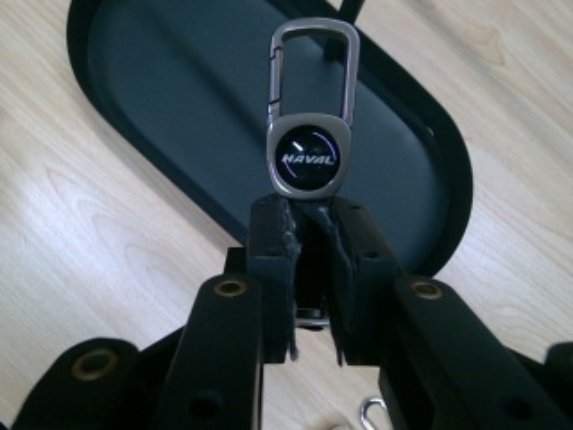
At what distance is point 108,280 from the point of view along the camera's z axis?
25.9 cm

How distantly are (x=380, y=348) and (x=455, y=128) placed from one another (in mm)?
215

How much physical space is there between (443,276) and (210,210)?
17.0cm

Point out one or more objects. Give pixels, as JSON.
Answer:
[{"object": "key ring", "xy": [310, 115]}]

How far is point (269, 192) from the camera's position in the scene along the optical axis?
0.271m

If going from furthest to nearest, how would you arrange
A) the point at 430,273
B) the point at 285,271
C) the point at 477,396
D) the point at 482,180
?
the point at 482,180, the point at 430,273, the point at 285,271, the point at 477,396

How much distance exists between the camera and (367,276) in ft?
0.254

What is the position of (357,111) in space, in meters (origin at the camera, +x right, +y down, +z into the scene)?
(0.050, -0.073, 0.279)

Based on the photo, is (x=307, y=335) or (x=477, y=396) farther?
(x=307, y=335)

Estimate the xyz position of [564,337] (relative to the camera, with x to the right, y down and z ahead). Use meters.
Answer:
(0.200, 0.088, 0.285)

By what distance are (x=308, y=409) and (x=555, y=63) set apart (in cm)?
31.3

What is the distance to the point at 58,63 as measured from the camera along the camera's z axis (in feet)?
0.871

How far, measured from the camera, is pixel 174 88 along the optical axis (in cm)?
26.9

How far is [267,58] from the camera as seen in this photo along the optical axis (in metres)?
0.276

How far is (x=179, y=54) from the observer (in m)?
0.271

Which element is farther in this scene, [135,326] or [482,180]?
[482,180]

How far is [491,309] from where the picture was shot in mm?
282
